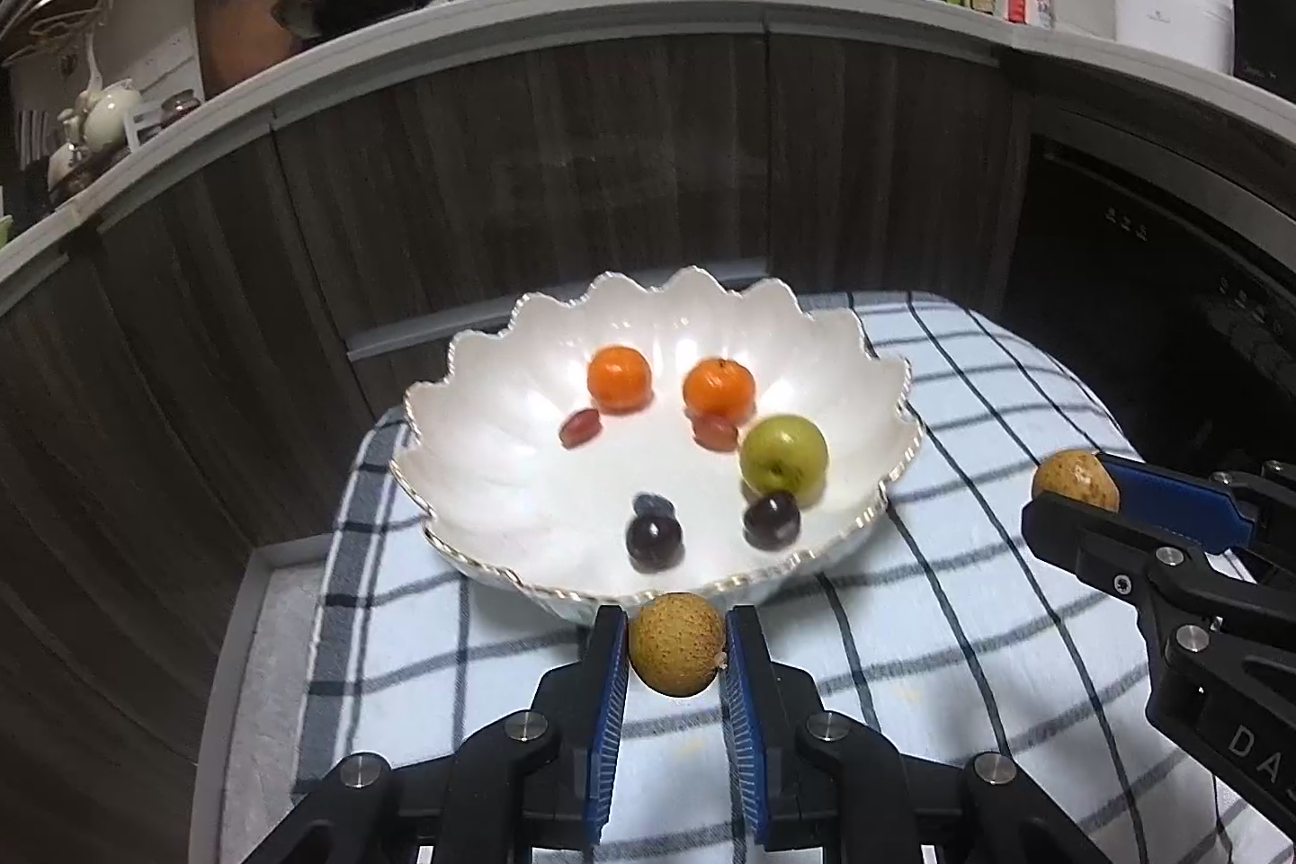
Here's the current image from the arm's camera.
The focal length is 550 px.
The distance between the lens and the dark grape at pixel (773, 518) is 0.269 metres.
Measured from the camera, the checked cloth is 0.239 metres away.
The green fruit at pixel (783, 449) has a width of 0.046 metres.
